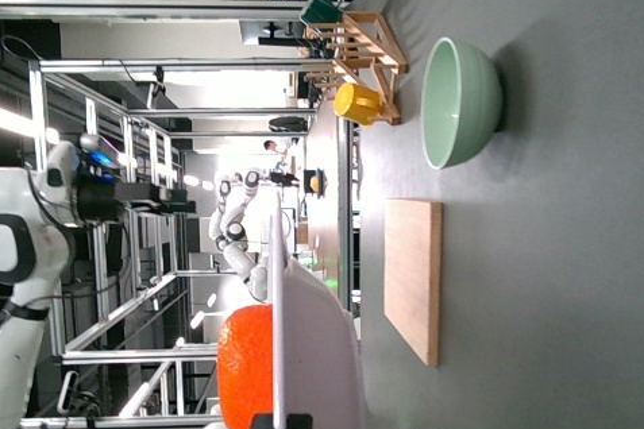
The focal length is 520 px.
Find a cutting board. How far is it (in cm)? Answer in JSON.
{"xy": [412, 221], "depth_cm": 82.5}
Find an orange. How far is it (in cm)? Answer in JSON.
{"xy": [243, 359], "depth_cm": 22.3}
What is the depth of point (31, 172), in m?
0.787
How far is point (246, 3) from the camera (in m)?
1.391
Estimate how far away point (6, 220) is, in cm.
76.6
